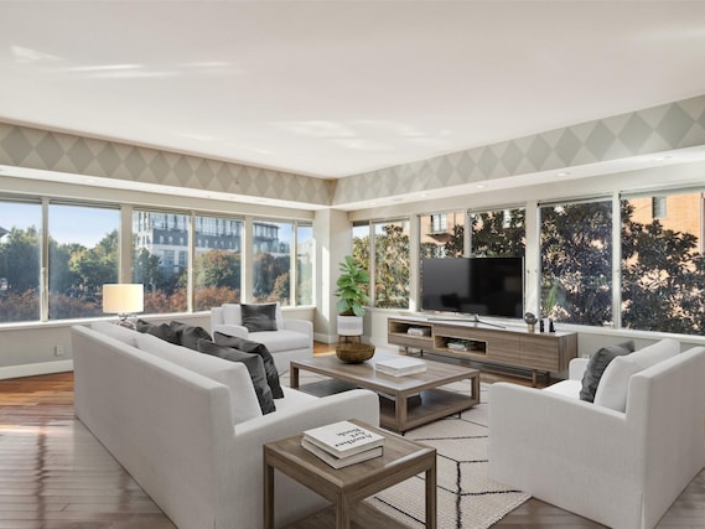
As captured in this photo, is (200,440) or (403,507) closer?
(200,440)

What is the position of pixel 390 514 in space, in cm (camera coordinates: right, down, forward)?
(19, 124, 223)

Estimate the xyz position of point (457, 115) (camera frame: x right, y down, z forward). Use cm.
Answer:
(96, -136, 415)

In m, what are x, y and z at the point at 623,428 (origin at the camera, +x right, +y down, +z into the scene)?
(1.25, 0.76, 2.13)

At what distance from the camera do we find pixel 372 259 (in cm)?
746

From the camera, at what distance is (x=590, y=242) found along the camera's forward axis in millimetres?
5088

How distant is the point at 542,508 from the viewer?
92.0 inches

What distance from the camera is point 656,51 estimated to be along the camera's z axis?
2963 mm

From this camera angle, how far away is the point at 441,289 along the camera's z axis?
6.06 m

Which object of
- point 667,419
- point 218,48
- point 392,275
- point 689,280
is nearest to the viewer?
point 667,419

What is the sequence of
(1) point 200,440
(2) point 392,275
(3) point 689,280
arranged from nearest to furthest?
(1) point 200,440
(3) point 689,280
(2) point 392,275

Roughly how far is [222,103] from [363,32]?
63.1 inches

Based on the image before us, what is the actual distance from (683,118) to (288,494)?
422 cm

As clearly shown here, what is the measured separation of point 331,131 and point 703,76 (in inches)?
120

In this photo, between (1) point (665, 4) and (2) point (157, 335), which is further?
(2) point (157, 335)

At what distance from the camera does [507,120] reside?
4313 mm

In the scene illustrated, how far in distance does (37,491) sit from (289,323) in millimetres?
3456

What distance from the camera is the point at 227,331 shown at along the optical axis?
5.15 m

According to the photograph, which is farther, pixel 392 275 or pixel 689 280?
pixel 392 275

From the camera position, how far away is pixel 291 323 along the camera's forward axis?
18.8ft

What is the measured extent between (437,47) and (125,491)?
10.5 ft

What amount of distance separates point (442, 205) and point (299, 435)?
4938 mm

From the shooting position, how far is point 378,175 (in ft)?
21.2
